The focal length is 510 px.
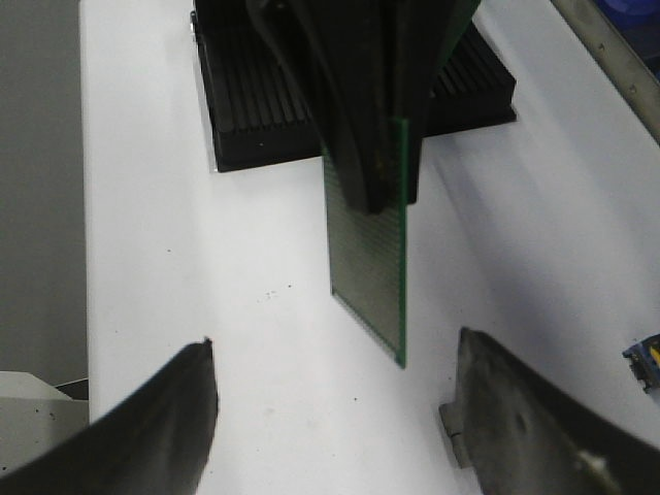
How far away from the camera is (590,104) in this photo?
1.564 feet

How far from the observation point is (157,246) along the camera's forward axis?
0.385 meters

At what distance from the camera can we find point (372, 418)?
0.328 m

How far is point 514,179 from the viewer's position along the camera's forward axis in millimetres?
429

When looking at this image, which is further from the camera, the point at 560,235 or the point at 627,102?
the point at 627,102

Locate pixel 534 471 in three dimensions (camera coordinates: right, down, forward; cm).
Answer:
(3.1, 3.6, 7.8)

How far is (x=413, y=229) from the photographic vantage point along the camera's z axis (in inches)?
15.80

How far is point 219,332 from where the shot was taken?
0.353m

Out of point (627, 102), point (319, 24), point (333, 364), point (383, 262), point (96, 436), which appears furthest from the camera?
point (627, 102)

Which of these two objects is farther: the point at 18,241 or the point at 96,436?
the point at 18,241

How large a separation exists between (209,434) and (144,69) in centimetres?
44.4

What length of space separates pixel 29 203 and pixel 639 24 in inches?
52.72

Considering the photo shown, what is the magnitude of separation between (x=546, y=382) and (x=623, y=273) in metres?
0.350

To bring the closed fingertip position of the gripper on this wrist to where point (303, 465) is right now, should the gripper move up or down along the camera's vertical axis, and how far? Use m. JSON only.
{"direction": "down", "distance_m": 0.108}

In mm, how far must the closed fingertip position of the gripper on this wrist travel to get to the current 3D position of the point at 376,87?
75

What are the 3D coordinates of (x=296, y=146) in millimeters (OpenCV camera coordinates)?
(-26, -74, 425)

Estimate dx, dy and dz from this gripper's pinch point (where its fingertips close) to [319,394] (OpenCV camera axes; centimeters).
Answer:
(-0.8, 7.2, 21.7)

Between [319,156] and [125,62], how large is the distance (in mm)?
212

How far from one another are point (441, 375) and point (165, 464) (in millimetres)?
284

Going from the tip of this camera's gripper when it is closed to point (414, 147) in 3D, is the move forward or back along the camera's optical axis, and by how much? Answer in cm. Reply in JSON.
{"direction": "forward", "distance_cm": 3.2}

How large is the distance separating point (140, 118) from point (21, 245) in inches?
39.16

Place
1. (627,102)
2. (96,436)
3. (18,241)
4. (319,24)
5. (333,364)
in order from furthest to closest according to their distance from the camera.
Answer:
(18,241)
(627,102)
(333,364)
(319,24)
(96,436)

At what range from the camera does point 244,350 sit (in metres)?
0.348

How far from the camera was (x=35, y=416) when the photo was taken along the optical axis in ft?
2.425

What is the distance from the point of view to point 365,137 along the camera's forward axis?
0.461 ft

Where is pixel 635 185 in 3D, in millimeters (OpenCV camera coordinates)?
(259, -42, 430)

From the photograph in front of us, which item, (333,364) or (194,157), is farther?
(194,157)
